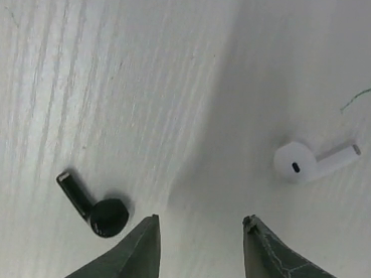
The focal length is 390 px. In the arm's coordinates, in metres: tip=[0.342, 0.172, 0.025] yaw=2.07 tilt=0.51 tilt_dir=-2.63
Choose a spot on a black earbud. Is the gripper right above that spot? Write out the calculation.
Black earbud: pixel (95, 206)
Where the gripper would land: (202, 206)
Error right in the image ≈ -0.044 m
Error up in the image ≈ 0.001 m
Image right, in the arm's axes = (cos(yaw), sin(yaw)) = (cos(2.07), sin(2.07)) = (-0.479, 0.878)
Image up, in the arm's axes = (-sin(yaw), cos(yaw)) = (-0.878, -0.479)
Move = error right × image right + error up × image up = -0.044 × (-0.479, 0.878) + 0.001 × (-0.878, -0.479) = (0.020, -0.039) m
Goal = tip + move = (0.342, 0.172) + (0.020, -0.039) = (0.362, 0.133) m
Length of the move = √(0.020² + (-0.039)²) = 0.044 m
Lined up (within 0.02 m)? 0.044 ≥ 0.02, so no
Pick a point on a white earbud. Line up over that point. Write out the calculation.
White earbud: pixel (314, 159)
Where the gripper would land: (202, 206)
Error right in the image ≈ 0.042 m
Error up in the image ≈ 0.024 m
Image right, in the arm's axes = (cos(yaw), sin(yaw)) = (cos(2.07), sin(2.07)) = (-0.479, 0.878)
Image up, in the arm's axes = (-sin(yaw), cos(yaw)) = (-0.878, -0.479)
Move = error right × image right + error up × image up = 0.042 × (-0.479, 0.878) + 0.024 × (-0.878, -0.479) = (-0.041, 0.025) m
Goal = tip + move = (0.342, 0.172) + (-0.041, 0.025) = (0.301, 0.197) m
Length of the move = √((-0.041)² + 0.025²) = 0.048 m
Lined up already (within 0.02 m)? 0.048 ≥ 0.02, so no
